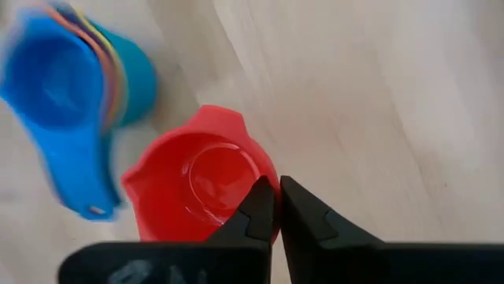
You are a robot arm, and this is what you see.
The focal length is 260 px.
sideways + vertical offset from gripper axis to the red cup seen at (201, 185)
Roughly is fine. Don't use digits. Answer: Left three centimetres / down one centimetre
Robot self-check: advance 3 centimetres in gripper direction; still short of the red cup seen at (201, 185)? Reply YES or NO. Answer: NO
